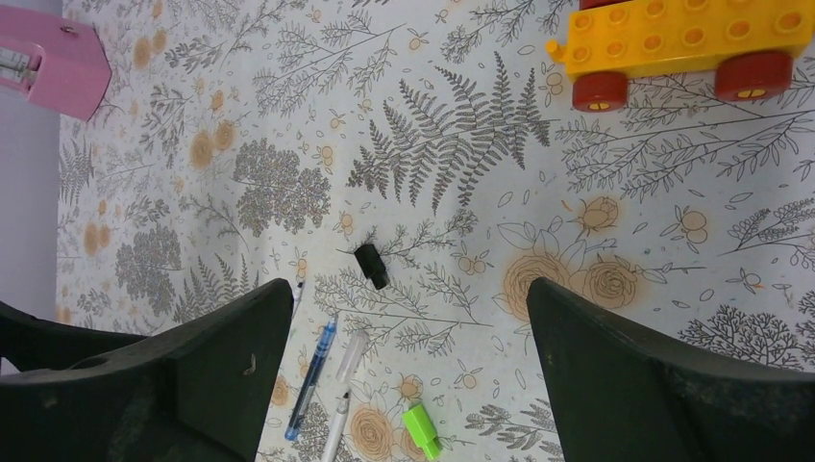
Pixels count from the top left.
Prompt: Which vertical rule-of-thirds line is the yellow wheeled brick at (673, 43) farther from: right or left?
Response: Left.

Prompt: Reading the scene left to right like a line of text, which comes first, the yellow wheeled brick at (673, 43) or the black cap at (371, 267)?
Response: The black cap.

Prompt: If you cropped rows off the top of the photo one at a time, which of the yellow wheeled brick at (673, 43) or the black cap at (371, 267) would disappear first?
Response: The yellow wheeled brick.

